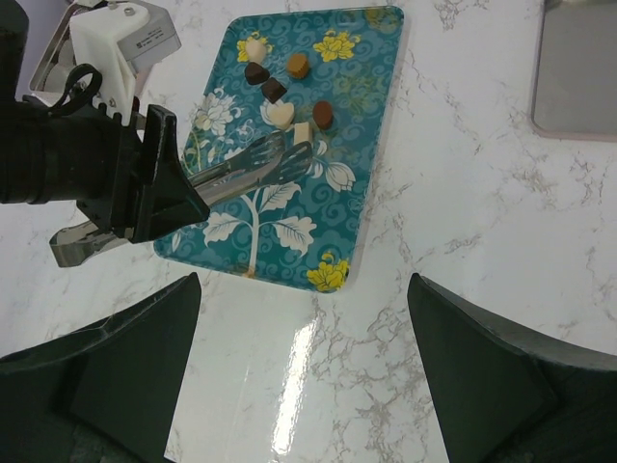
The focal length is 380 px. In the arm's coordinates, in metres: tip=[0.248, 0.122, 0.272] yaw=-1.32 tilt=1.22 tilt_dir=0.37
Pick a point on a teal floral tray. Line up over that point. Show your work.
Teal floral tray: at (290, 233)
Where the gripper would land: (388, 332)
Error right in the picture ≈ -0.103 m
Error up in the picture ≈ 0.116 m
Picture right, in the arm's axes = (cos(yaw), sin(yaw)) = (cos(-1.32), sin(-1.32)) = (0.248, -0.969)
Picture up, in the arm's axes = (-sin(yaw), cos(yaw)) = (0.969, 0.248)
Move = error right × picture right + error up × picture up = -0.103 × (0.248, -0.969) + 0.116 × (0.969, 0.248) = (0.087, 0.129) m
New position = tip + move = (0.248, 0.122) + (0.087, 0.129) = (0.335, 0.251) m
Length of the move = √(0.087² + 0.129²) = 0.156 m
Already lined up (within 0.02 m)? 0.156 ≥ 0.02, so no
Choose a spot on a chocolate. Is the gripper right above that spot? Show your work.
Chocolate: at (255, 74)
Where the gripper would land: (388, 332)
Error right in the picture ≈ -0.147 m
Error up in the picture ≈ 0.345 m
Picture right, in the arm's axes = (cos(yaw), sin(yaw)) = (cos(-1.32), sin(-1.32)) = (0.248, -0.969)
Picture up, in the arm's axes = (-sin(yaw), cos(yaw)) = (0.969, 0.248)
Move = error right × picture right + error up × picture up = -0.147 × (0.248, -0.969) + 0.345 × (0.969, 0.248) = (0.298, 0.228) m
New position = tip + move = (0.248, 0.122) + (0.298, 0.228) = (0.546, 0.350) m
Length of the move = √(0.298² + 0.228²) = 0.375 m
Lined up (within 0.02 m)? 0.375 ≥ 0.02, so no
